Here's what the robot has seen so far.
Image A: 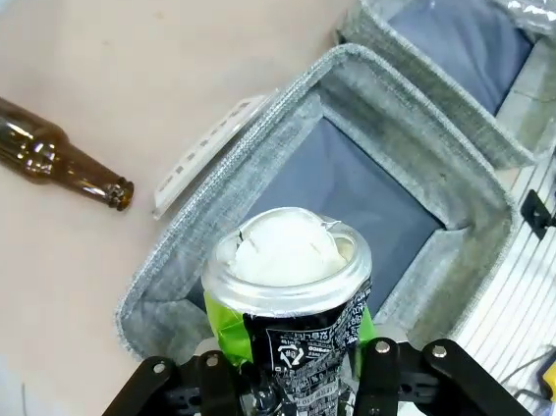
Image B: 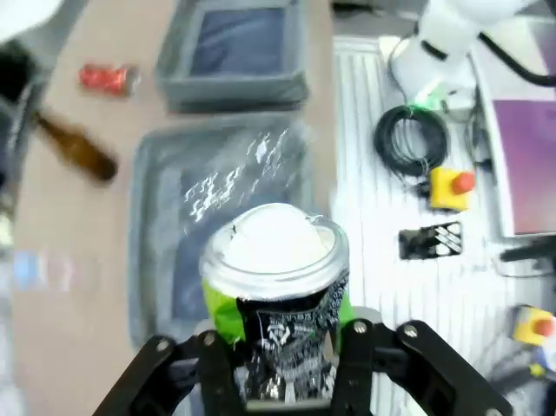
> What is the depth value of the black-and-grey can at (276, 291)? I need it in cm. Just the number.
9.8
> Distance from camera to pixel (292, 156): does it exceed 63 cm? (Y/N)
N
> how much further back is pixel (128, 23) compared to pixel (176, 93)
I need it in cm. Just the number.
11.4
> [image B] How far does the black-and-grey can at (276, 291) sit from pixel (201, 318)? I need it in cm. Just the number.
35.4
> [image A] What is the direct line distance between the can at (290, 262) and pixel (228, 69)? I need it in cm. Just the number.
25.9
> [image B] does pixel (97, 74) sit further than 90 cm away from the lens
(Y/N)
N
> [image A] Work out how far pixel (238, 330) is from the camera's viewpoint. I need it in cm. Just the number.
10.5
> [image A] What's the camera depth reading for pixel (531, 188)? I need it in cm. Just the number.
52.7
